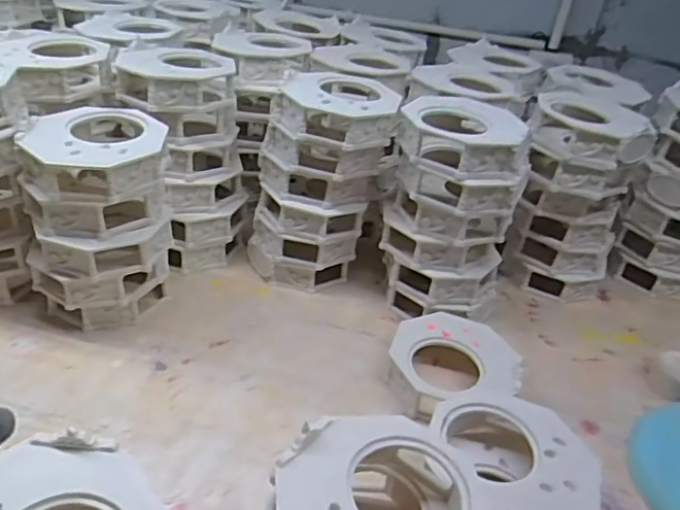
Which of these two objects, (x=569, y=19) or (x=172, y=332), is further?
(x=569, y=19)

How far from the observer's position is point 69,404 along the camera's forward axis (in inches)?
19.15

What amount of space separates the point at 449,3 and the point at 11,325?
1.027 m

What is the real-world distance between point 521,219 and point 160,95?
41.8cm

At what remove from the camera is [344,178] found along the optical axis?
57.7 cm

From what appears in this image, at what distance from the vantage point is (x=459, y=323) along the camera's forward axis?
0.591 m

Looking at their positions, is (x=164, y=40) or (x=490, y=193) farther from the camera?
(x=164, y=40)

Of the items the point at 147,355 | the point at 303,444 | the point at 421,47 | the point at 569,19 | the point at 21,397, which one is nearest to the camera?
the point at 303,444

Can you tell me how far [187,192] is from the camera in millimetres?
615

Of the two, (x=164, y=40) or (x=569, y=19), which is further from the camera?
(x=569, y=19)

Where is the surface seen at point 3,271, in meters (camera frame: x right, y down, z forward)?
(-0.324, 0.016, 0.557)

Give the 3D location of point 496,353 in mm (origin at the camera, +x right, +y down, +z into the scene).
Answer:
(148, 94, 551)

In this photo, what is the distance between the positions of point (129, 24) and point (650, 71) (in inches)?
38.95

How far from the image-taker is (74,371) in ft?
1.703

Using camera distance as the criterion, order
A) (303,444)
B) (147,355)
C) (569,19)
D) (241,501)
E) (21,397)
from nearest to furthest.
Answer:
(303,444) → (241,501) → (21,397) → (147,355) → (569,19)

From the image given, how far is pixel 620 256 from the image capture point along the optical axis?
749mm

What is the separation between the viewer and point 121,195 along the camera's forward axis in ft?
1.609

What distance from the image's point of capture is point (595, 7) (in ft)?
3.749

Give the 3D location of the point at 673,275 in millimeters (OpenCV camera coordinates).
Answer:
(416, 26, 725)

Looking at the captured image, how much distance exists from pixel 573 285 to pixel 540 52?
69.5 cm

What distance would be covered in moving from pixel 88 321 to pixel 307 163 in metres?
0.264

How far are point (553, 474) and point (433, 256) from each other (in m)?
0.241

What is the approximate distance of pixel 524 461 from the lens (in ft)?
1.439
